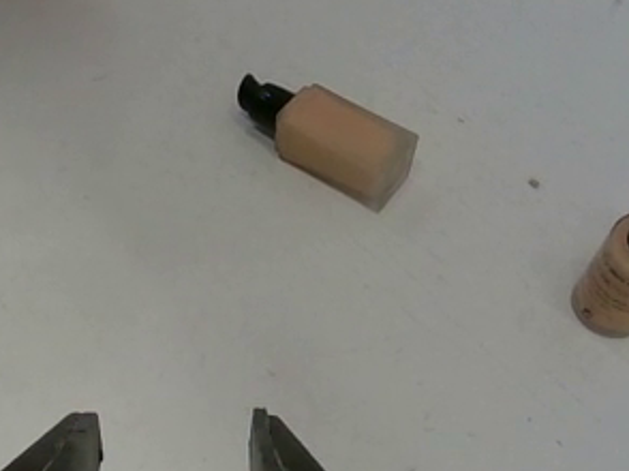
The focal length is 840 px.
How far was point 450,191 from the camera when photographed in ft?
1.516

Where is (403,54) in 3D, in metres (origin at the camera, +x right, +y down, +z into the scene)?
(0.050, -0.105, 0.521)

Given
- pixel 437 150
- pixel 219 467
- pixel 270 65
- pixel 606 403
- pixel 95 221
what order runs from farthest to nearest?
1. pixel 270 65
2. pixel 437 150
3. pixel 95 221
4. pixel 606 403
5. pixel 219 467

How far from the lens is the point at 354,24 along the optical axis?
534 millimetres

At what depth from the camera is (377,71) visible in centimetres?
51.2

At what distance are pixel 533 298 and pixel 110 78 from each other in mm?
268

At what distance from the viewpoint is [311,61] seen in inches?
20.21

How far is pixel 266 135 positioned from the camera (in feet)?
1.565

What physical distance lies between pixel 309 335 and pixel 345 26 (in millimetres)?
216

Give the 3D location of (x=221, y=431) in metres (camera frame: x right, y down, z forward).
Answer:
(-0.042, 0.088, 0.371)

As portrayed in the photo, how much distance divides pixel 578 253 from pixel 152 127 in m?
0.236

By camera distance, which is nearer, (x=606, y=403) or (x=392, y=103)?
(x=606, y=403)

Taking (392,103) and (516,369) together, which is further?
(392,103)

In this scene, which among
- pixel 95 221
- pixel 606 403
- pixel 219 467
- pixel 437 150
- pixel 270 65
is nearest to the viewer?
pixel 219 467

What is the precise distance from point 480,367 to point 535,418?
0.111 feet

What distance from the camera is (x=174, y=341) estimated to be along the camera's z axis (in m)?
0.396

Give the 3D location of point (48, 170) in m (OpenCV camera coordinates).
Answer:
(-0.146, -0.036, 0.452)

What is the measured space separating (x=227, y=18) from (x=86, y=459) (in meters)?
0.434

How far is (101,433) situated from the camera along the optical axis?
0.353 metres

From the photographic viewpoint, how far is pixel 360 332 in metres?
0.407

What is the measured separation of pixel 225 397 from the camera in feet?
1.248

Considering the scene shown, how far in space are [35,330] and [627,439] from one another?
0.915ft

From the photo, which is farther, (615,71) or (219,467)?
(615,71)
